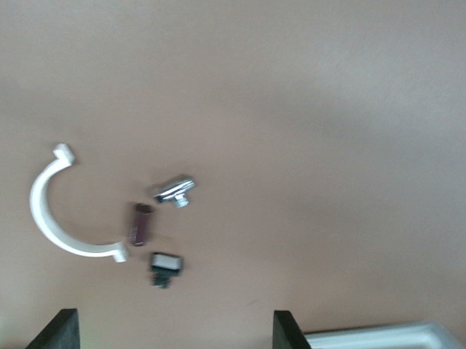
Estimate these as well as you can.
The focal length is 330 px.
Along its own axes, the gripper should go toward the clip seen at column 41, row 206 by 222 millimetres to the left and 30 millimetres up.
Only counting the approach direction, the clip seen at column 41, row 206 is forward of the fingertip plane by 328 millimetres.
